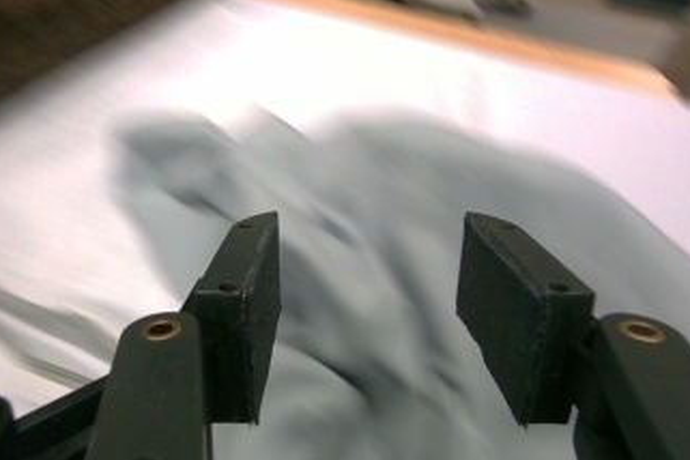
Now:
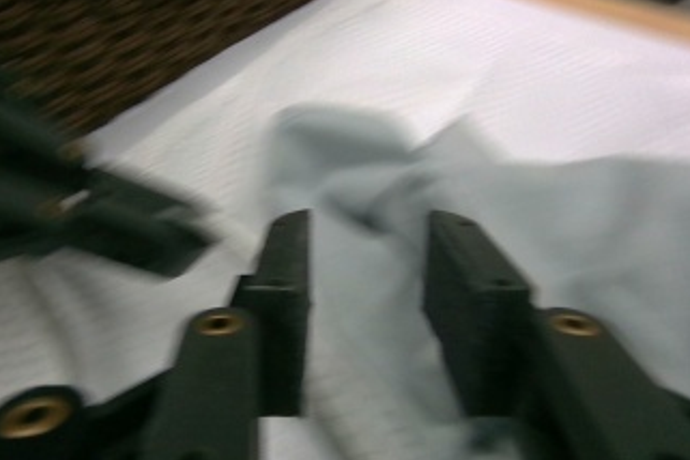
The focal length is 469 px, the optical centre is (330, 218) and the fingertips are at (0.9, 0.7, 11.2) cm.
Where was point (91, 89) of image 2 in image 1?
out of view
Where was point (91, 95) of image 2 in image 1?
out of view
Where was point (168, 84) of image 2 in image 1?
[2, 99]
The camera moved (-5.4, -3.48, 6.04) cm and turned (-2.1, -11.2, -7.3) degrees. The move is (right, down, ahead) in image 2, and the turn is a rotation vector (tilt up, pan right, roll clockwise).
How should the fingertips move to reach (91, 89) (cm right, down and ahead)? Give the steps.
In image 1: out of view, so can't triangulate
Depth by eye ~ 23.9 cm
Right of the camera ~ -12.3 cm
Down from the camera ~ -6.7 cm
From the fingertips = (right, down, depth) - fingertips = (-12.3, -6.7, 23.9) - (0.9, 0.7, 11.2) = (-13.2, -7.4, 12.7) cm
Would the fingertips close on that exact spot? no
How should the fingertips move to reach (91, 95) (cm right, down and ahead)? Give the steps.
In image 1: out of view, so can't triangulate
Depth by eye ~ 24.1 cm
Right of the camera = (x - centre x) * depth / focal length = (91 - 330) * 24.1 / 469 = -12.3 cm
Down from the camera = (y - centre y) * depth / focal length = (95 - 218) * 24.1 / 469 = -6.3 cm
From the fingertips = (right, down, depth) - fingertips = (-12.3, -6.3, 24.1) - (0.9, 0.7, 11.2) = (-13.2, -7.0, 12.9) cm
Would the fingertips close on that exact spot? no
